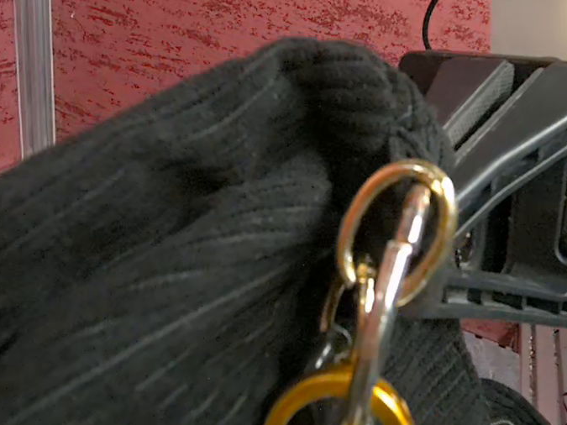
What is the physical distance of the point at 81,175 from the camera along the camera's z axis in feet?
0.275

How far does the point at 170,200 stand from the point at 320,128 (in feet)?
0.092

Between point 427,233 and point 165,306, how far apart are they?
0.042 meters

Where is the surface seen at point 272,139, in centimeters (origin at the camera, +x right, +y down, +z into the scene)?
(-0.1, -1.2, 9.6)

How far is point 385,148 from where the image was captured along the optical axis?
9.3 cm

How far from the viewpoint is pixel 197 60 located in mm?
743

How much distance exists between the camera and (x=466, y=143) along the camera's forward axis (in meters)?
0.123

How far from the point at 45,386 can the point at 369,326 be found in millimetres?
42

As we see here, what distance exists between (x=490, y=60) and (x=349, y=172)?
0.260 ft

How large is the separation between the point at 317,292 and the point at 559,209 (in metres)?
0.081

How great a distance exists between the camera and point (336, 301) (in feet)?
0.293

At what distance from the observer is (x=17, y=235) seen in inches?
3.21

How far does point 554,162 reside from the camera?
0.407 ft

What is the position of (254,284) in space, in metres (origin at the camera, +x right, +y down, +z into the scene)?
(-0.004, 0.010, 0.085)

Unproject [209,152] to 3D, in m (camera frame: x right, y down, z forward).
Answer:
(-0.011, -0.009, 0.089)

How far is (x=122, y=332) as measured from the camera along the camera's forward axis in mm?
77

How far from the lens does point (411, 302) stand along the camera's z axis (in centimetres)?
10.5

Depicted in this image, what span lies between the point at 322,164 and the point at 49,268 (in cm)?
4.5
